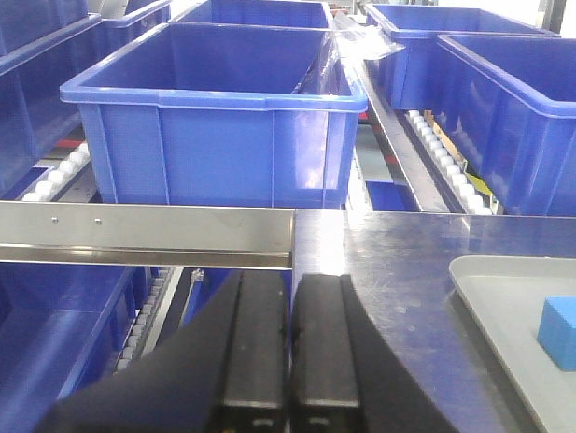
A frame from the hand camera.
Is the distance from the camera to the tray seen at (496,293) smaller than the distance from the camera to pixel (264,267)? Yep.
